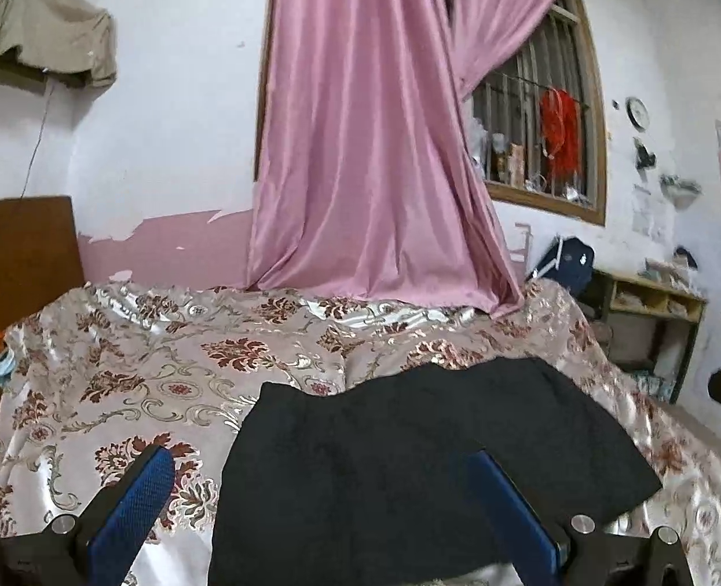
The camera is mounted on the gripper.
Any idea how far the spot at 495,90 is from the spot at 394,115? Give it in m. 0.65 m
Give a pixel on the floral satin bedspread, and its distance along the optical axis in m. 189,360, 0.63 m
Where in the image can you see a pink curtain? 375,175
Does this frame include the black garment? Yes
